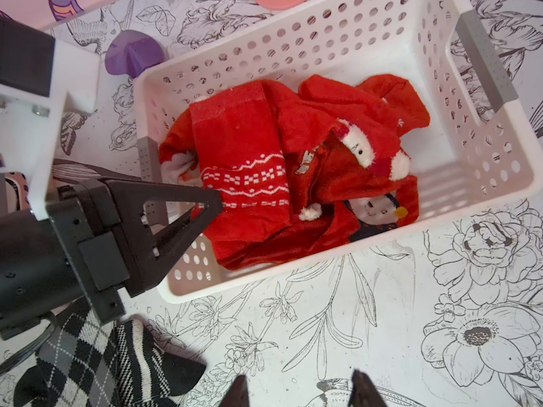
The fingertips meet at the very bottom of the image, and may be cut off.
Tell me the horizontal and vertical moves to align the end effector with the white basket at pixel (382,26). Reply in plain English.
The planar move that aligns the end effector with the white basket at pixel (382,26) is 8.1 centimeters to the right and 13.0 centimeters up.
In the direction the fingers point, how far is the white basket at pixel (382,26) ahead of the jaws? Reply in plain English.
The fingertips would come level with the white basket at pixel (382,26) after a forward move of 28.4 centimeters.
